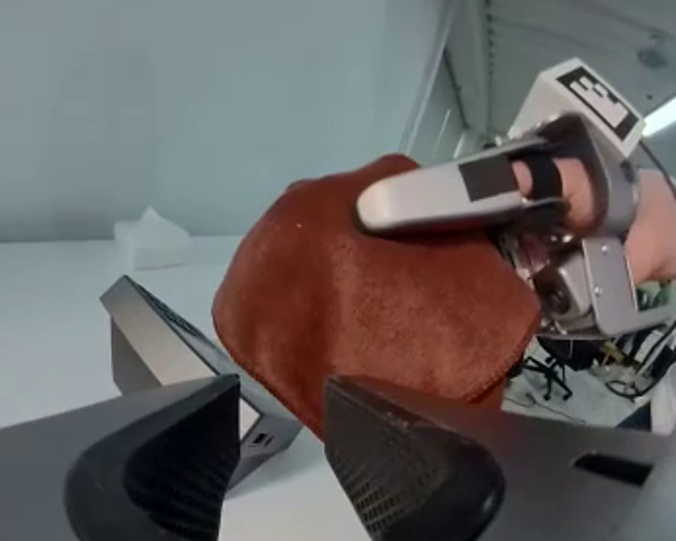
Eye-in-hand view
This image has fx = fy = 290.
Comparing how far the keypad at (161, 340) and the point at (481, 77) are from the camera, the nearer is the keypad at (161, 340).
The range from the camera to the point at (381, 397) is 0.087 m.
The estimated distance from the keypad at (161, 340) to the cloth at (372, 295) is 0.127 m.
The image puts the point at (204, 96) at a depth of 0.507 m.
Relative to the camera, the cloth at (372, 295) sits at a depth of 0.138 m.
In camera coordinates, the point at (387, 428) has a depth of 0.075 m.
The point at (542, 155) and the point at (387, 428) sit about 0.145 m from each other.
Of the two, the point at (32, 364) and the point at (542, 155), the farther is the point at (32, 364).
